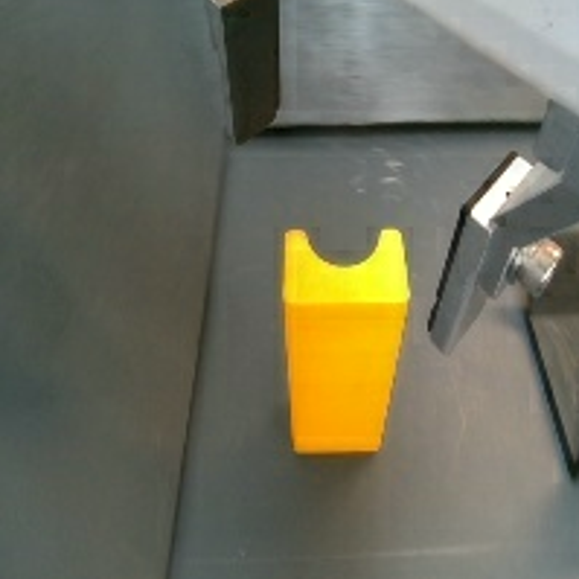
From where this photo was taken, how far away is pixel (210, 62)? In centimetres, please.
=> Pixel (210, 62) sits about 37.1 centimetres away.
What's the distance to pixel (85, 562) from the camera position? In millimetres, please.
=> Roughly 189 millimetres from the viewpoint.
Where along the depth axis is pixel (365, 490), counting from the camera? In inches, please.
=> About 9.3 inches from the camera.
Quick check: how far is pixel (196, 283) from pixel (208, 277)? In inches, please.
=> They're about 0.7 inches apart.
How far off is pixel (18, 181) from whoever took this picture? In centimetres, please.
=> It's roughly 22.4 centimetres from the lens.
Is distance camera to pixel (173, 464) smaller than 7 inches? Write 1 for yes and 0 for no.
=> 0
